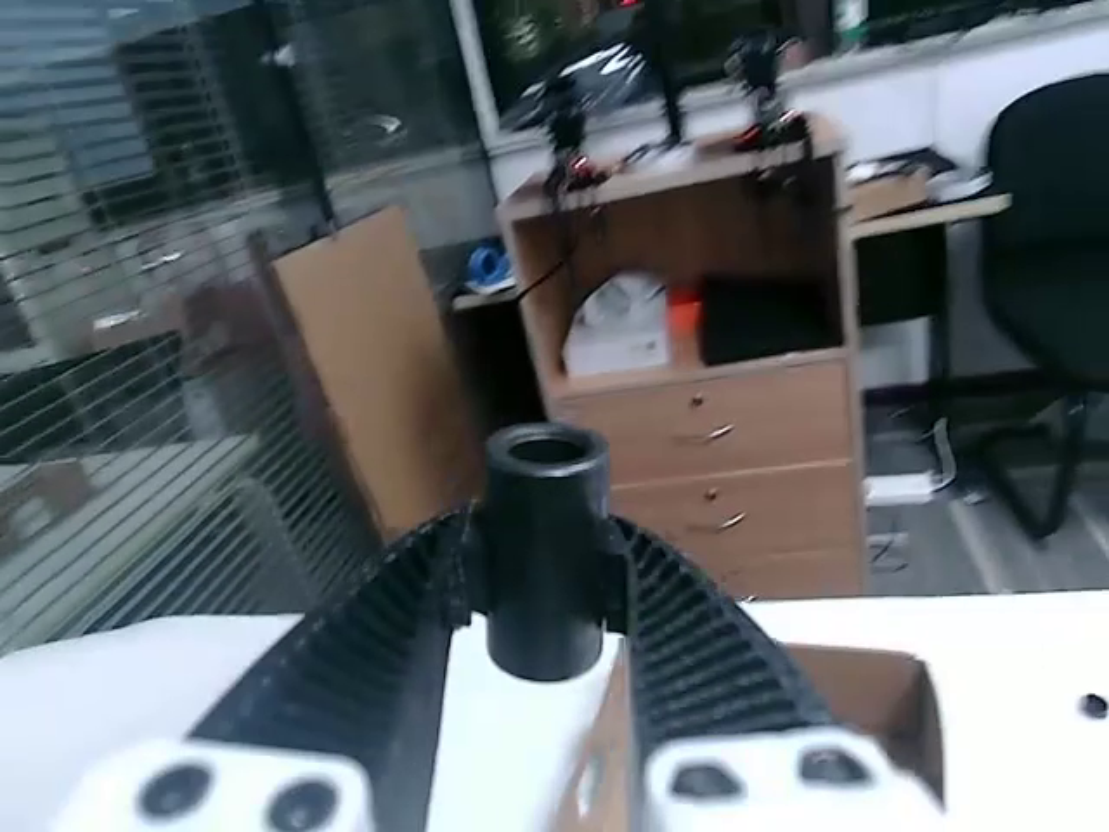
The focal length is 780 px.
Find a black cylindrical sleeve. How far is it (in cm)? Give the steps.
Position in the image: (546, 522)
Endpoints: (544, 423), (544, 680)
Size in the image = 680 − 423 = 257 px
Actual size ≈ 4.6 cm
Distance = focal length × actual size ÷ size in the image = 780 × 4.6 ÷ 257 = 14.0 cm
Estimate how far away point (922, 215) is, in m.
1.990
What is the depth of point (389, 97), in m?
1.807
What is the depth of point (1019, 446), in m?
2.601
